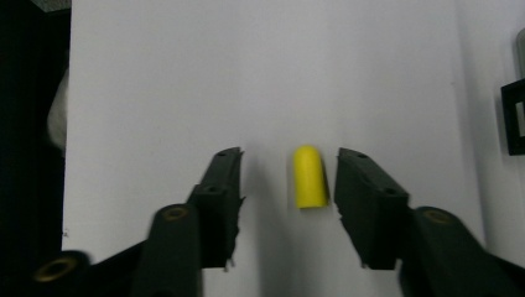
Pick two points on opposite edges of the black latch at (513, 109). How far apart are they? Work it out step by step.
True size ≈ 2.6 cm
Endpoints: (513, 83), (513, 155)
Size in the image = 155 − 83 = 72 px
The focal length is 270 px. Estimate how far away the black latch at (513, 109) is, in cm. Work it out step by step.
Depth = focal length × true size ÷ size in the image = 270 × 2.6 ÷ 72 = 9.8 cm
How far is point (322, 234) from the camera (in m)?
0.110
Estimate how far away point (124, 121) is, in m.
0.123
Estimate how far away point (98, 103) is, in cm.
12.6
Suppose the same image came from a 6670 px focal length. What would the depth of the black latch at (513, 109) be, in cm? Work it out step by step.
Depth = focal length × true size ÷ size in the image = 6670 × 2.6 ÷ 72 = 240.9 cm
